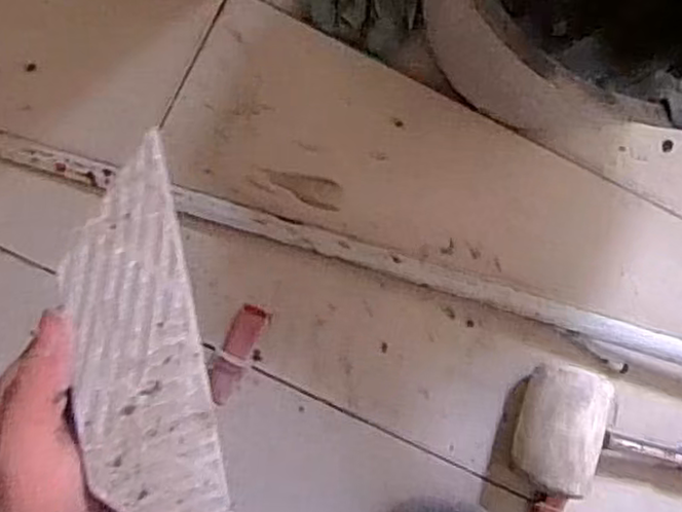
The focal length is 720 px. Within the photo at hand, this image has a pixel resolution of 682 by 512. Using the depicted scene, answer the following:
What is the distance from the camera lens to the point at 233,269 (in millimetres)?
613

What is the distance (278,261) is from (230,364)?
98 millimetres

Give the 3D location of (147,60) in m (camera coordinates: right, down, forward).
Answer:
(-0.169, -0.171, 0.625)

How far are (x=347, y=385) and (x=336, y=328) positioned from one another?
0.168ft

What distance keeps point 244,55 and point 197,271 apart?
0.194 meters

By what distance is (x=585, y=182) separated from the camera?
0.664 meters

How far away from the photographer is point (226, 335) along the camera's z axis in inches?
24.20

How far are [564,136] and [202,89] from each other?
1.118 ft

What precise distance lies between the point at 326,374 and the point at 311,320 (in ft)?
0.164

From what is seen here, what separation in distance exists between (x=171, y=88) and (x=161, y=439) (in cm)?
39.4

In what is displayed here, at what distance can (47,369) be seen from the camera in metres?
0.301

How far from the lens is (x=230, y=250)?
1.999ft

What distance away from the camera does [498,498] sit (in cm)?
64.3

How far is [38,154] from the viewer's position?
0.604 metres

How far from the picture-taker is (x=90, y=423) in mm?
309

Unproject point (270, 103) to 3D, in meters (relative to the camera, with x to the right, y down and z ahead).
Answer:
(-0.062, -0.134, 0.631)

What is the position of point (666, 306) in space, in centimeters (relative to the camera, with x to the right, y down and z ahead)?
(30.4, 4.8, 67.6)

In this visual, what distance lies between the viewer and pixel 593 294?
0.660 m
